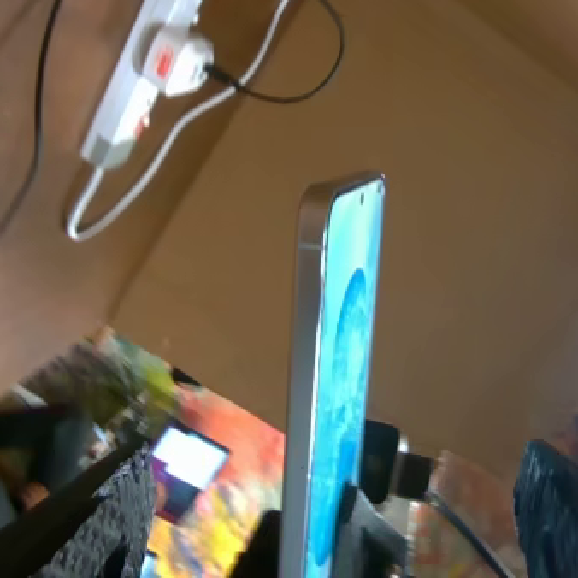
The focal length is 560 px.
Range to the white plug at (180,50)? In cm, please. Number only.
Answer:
43.6
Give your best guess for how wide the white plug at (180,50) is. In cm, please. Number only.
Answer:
5.0
